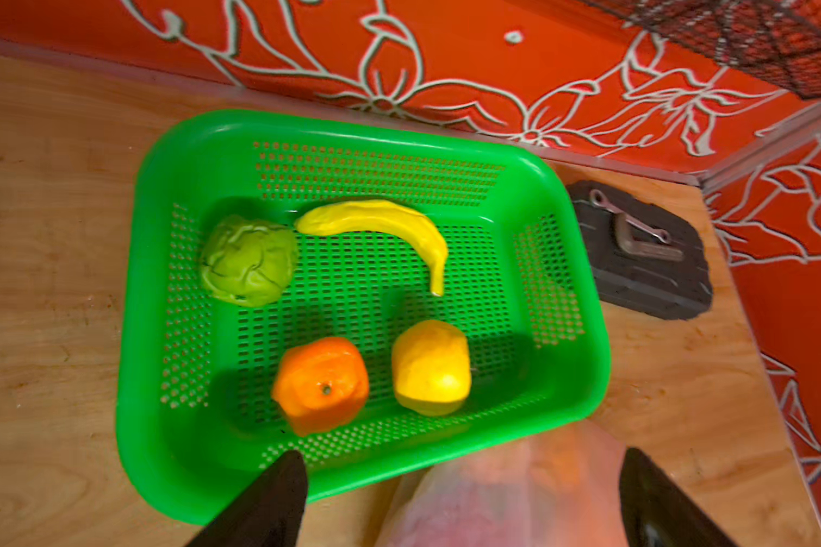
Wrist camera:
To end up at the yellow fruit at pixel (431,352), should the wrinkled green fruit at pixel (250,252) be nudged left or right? Right
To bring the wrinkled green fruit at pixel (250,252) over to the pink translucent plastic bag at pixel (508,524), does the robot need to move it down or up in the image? Down
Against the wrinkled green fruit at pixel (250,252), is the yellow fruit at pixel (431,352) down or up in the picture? Down
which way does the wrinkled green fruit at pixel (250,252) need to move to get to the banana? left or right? Right
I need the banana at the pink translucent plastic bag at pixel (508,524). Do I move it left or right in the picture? Right
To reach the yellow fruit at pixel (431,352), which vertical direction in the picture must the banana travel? Down
